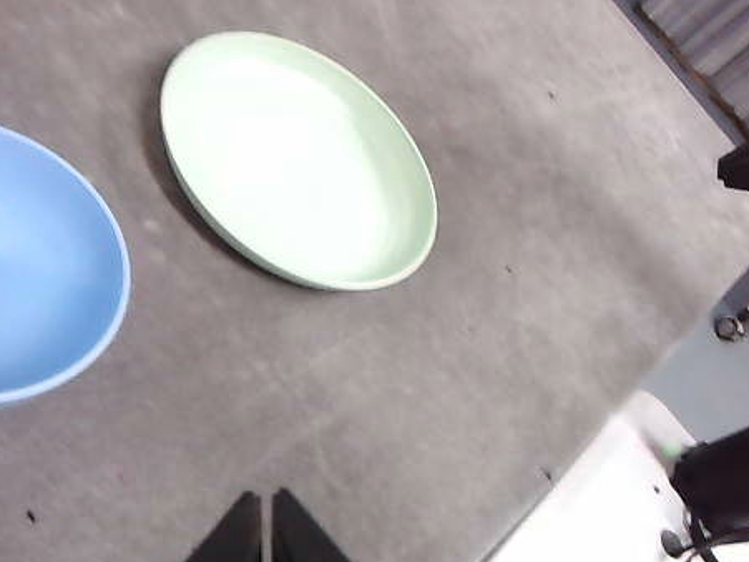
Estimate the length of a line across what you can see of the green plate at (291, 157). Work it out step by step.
Real span ~ 19.8 cm
Edge pixels: (183, 50), (408, 274)
Apparent span = sqrt((408 - 183)**2 + (274 - 50)**2) = 317 px
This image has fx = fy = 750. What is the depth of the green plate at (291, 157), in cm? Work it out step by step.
Distance = focal length * real span / apparent span = 750 * 19.8 / 317 = 46.8 cm
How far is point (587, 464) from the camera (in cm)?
50.4
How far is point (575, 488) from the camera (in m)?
0.488
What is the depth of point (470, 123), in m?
0.641
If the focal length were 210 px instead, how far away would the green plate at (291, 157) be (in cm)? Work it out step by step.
Distance = focal length * real span / apparent span = 210 * 19.8 / 317 = 13.1 cm
